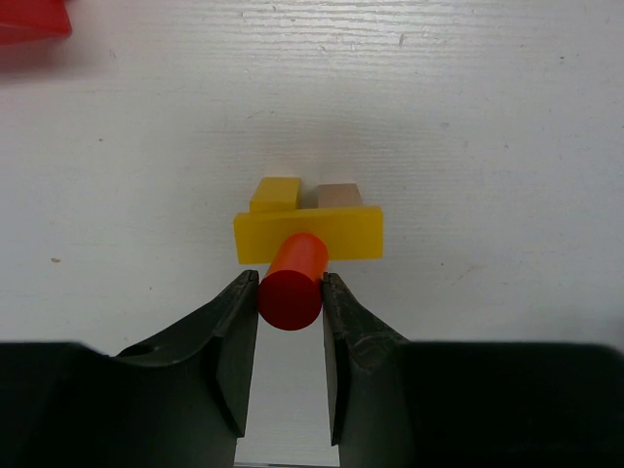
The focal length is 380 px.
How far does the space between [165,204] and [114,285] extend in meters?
0.080

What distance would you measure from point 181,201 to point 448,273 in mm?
191

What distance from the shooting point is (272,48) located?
0.218 m

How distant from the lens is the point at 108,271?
28.0 centimetres

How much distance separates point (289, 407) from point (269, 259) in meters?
0.182

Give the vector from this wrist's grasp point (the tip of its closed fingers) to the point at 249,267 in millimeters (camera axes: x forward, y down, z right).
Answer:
(124, 5, -34)

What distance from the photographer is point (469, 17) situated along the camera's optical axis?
0.207m

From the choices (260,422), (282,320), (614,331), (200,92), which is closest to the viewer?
(282,320)

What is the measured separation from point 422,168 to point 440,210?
3.1 centimetres

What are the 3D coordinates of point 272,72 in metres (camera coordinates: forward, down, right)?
(0.223, -0.096, -0.019)

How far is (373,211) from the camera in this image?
0.629ft

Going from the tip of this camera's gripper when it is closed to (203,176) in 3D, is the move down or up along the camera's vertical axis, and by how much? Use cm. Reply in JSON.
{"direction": "up", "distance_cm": 5.6}

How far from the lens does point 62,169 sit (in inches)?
9.89

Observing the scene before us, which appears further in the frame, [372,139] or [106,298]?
[106,298]

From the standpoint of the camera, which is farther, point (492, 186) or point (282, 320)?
point (492, 186)

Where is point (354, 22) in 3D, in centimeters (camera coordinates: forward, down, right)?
(21.1, -11.9, 2.8)

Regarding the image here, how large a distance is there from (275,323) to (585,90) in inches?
8.77

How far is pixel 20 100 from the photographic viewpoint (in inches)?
9.26

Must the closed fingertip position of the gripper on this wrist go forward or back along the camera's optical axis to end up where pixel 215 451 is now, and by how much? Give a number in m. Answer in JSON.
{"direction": "back", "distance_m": 0.066}

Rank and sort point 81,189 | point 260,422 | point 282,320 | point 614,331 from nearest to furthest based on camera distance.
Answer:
1. point 282,320
2. point 81,189
3. point 614,331
4. point 260,422

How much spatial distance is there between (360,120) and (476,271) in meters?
0.133

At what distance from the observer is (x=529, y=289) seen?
27.0 cm

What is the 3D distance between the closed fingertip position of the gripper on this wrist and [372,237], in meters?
0.061

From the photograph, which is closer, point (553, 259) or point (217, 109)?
point (217, 109)

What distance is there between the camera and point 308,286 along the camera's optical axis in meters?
0.133

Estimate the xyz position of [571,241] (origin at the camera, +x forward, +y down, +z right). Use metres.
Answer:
(0.255, 0.002, 0.180)

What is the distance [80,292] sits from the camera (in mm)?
289
